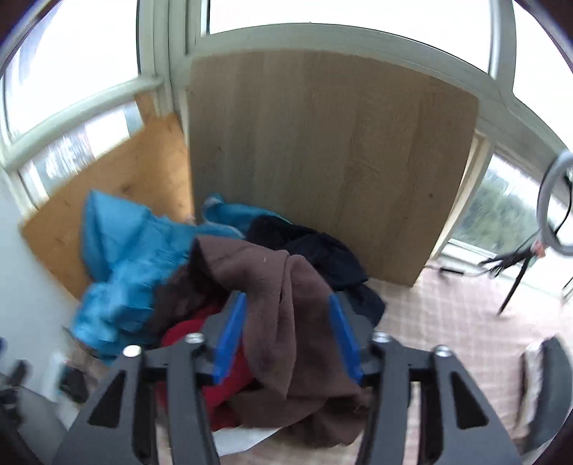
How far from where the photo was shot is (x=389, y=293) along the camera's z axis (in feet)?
1.345

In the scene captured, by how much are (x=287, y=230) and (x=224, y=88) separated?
0.297 metres

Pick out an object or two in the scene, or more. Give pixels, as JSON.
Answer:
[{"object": "tripod", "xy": [522, 275]}, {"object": "brown garment", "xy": [283, 322]}]

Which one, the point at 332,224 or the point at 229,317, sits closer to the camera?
the point at 229,317

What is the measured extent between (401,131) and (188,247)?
435 millimetres

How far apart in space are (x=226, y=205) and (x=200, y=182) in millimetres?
97

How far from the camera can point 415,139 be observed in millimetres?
277

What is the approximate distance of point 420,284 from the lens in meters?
0.422

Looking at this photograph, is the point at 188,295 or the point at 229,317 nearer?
the point at 229,317

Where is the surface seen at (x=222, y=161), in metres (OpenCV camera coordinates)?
(-0.129, -0.155, 0.414)

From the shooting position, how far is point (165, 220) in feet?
1.436

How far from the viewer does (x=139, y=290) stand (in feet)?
0.858

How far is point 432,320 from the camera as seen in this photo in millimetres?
358

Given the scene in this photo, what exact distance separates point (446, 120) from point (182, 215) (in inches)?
24.15

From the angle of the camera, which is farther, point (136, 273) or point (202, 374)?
point (136, 273)

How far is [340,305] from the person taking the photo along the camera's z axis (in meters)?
0.099

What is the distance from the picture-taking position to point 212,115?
1.204 feet

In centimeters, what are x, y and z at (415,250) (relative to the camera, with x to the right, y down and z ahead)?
(25.0, 2.5, 37.0)
